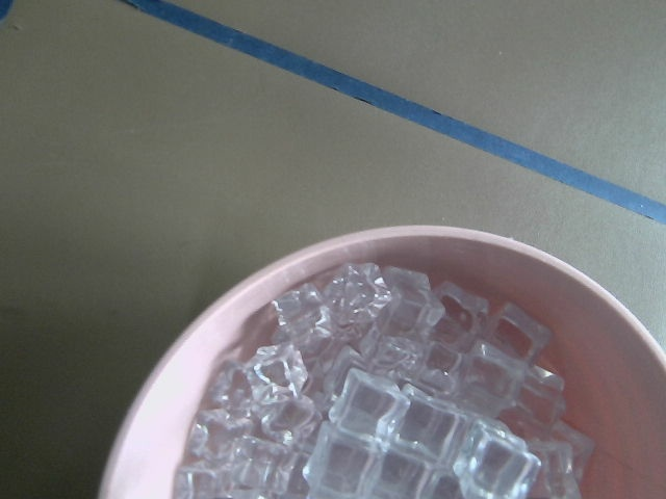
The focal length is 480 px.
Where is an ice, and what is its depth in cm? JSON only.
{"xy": [370, 404], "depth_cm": 19.3}
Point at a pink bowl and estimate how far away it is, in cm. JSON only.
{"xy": [607, 356], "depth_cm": 18.1}
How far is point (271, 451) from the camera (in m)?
0.197
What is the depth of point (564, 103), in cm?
26.3
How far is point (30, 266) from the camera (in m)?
0.240
